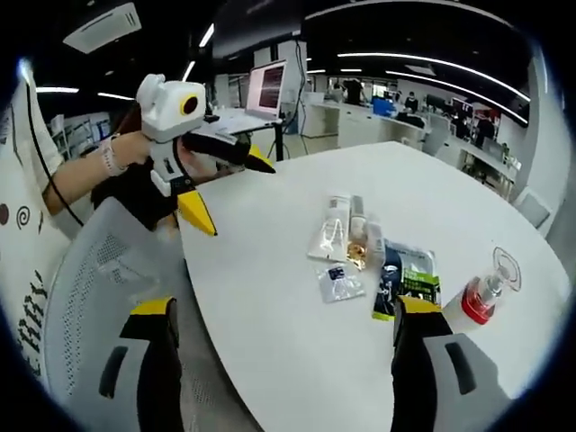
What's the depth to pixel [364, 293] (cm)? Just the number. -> 24.0
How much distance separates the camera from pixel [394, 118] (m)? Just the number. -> 1.999
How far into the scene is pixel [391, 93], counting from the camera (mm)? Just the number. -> 3987
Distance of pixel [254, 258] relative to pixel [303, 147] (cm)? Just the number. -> 306.3
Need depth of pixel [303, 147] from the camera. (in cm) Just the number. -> 307.7
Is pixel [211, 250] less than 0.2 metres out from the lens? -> No
